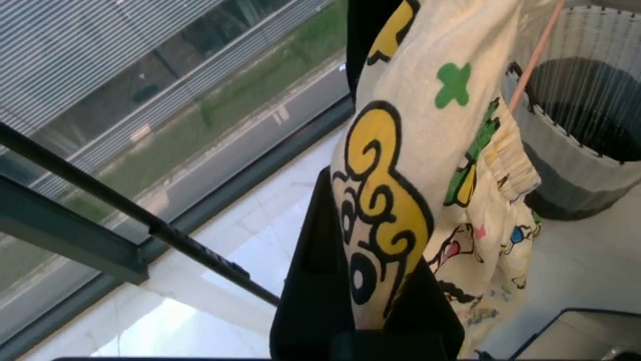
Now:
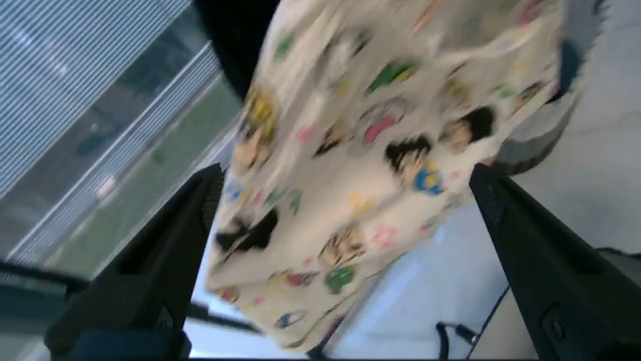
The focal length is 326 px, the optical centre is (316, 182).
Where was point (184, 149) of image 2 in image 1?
[222, 115]
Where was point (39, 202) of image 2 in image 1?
[78, 135]
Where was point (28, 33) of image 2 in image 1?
out of view
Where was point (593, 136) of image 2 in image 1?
out of view
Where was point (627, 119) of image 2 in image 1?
out of view
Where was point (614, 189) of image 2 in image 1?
out of view
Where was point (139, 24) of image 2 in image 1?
out of view
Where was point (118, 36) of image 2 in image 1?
out of view
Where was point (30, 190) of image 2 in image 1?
[73, 122]
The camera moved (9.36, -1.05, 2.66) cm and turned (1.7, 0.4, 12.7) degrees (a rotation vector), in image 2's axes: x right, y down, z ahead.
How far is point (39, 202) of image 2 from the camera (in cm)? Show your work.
Same point in image 1: (78, 135)
Lens distortion: small
Corrected for the turn = (78, 135) rotated by (-1.7, -0.4, -12.7) degrees = (71, 198)
Parallax in x = 71 − 39 = 32 px
Pixels from centre = 71 − 316 = -245 px
Depth = (focal length × move right − pixels from centre × move ahead) ÷ parallax = (326 × 9.36 − (-245) × 2.66) ÷ 32 = (3051.36 − (-651.7)) ÷ 32 = 3703.06 ÷ 32 = 115.7 cm
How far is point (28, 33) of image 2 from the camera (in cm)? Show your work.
Same point in image 1: out of view, so can't triangulate
Depth by eye ≈ 94.0 cm
